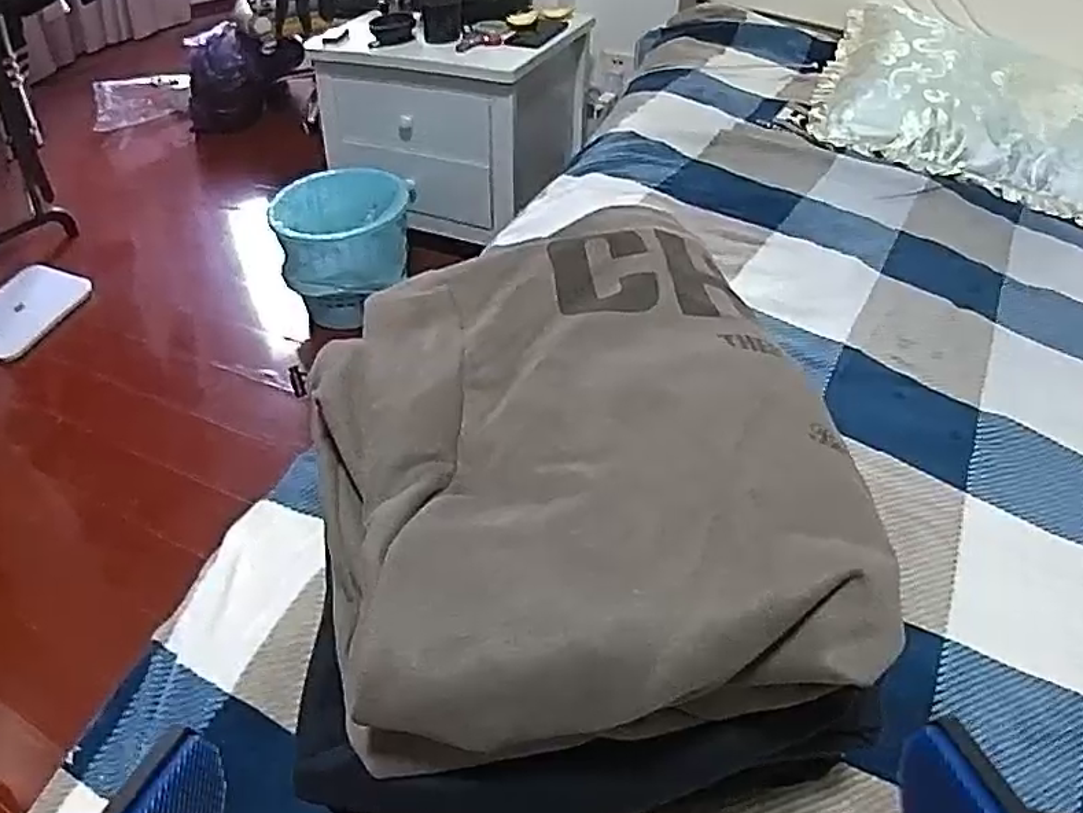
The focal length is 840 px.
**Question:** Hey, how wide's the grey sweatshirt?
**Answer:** around 10.4 inches

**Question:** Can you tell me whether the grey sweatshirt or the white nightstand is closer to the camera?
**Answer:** the grey sweatshirt

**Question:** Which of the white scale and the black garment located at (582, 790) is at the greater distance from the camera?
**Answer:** the white scale

